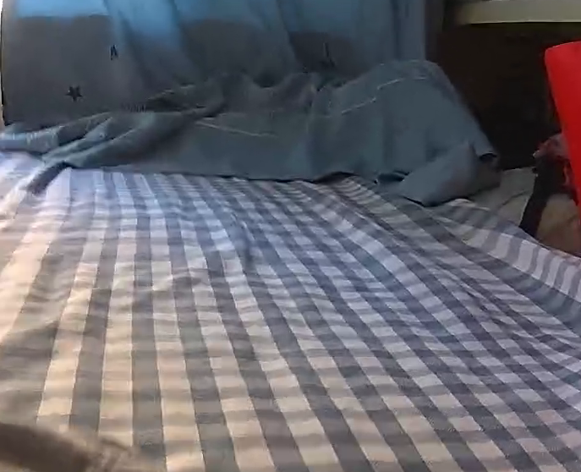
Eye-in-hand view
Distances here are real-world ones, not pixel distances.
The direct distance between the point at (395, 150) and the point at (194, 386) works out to 32.9 in.
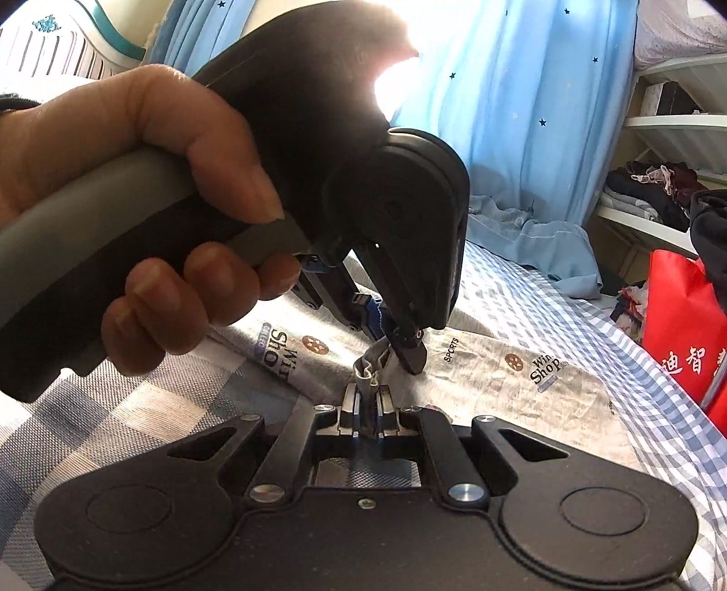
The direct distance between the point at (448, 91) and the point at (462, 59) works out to 6.9 in.
